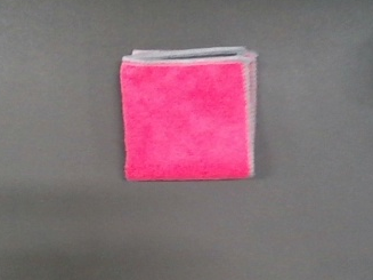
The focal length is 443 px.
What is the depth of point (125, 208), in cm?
44.4
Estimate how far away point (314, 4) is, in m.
0.40
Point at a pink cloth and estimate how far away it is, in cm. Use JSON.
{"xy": [189, 121], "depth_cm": 40.6}
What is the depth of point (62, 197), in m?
0.45
